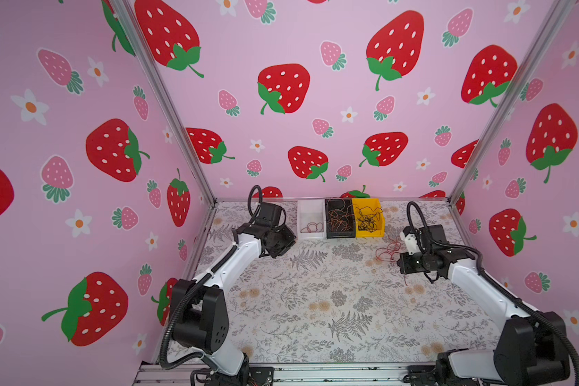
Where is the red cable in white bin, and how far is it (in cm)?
(310, 227), 111.1 cm
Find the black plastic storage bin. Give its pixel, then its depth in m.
(339, 214), 1.137 m
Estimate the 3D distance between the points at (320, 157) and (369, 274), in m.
0.53
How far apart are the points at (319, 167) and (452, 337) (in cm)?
82.6
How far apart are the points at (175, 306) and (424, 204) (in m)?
1.12
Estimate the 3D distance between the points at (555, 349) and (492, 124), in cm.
82.9
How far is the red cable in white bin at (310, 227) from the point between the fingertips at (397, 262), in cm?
40.1
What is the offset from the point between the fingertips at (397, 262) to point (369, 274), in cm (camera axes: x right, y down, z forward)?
-7.5, 6.3, 9.7
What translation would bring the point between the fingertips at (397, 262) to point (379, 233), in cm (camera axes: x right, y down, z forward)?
-2.1, -9.3, 17.8
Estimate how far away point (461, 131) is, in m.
1.00
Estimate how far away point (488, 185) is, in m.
1.02
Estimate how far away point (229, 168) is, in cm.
113.5
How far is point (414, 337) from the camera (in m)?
0.84
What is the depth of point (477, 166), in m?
1.08
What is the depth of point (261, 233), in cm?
62.6
